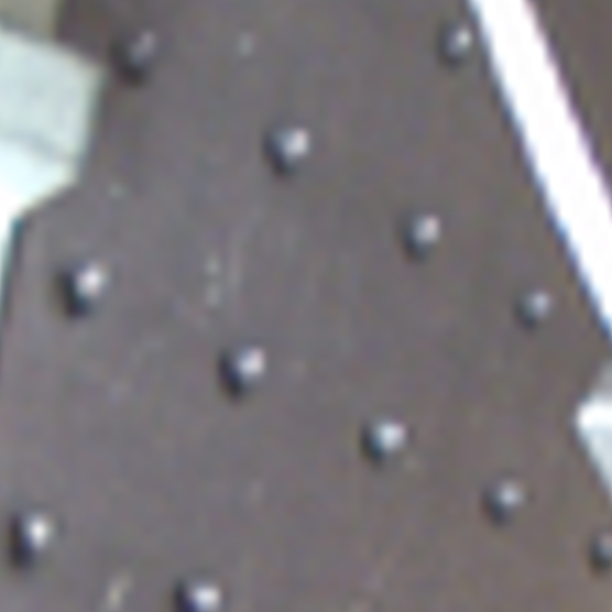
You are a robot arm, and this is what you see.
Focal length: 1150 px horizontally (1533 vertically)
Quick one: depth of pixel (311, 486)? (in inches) 6.2 inches.
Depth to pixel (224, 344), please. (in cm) 15.3 centimetres.
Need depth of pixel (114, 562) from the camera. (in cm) 14.2 centimetres.
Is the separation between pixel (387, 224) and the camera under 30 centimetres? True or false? True.
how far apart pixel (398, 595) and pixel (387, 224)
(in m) 0.041 metres.
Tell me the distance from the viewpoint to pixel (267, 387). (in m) 0.156 metres.
